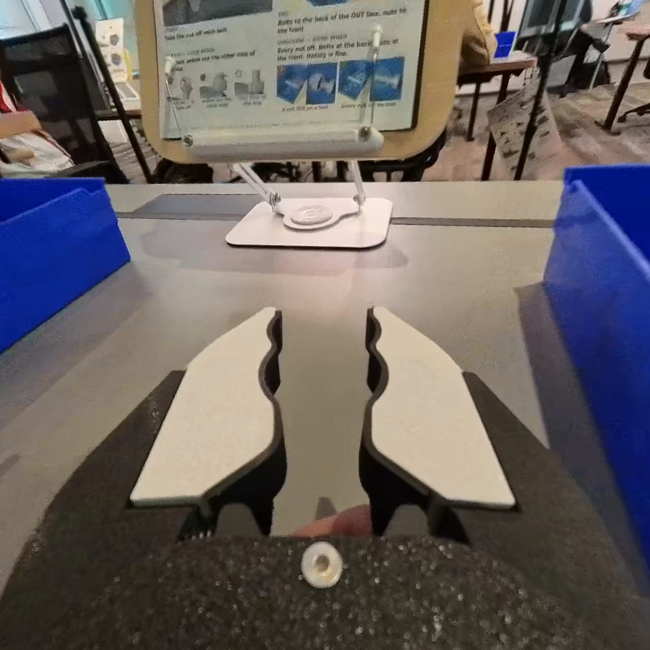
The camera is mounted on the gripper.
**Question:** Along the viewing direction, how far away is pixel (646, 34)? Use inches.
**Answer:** The camera is 109.3 in from pixel (646, 34).

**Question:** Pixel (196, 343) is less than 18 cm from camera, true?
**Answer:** Nope.

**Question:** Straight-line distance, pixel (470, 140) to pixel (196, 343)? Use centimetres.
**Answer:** It's about 415.6 cm.

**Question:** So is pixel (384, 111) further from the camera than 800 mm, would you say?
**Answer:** Nope.

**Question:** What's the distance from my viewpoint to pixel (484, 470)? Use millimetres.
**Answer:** Depth: 66 mm.

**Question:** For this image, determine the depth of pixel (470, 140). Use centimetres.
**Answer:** Pixel (470, 140) sits about 357.4 cm away.

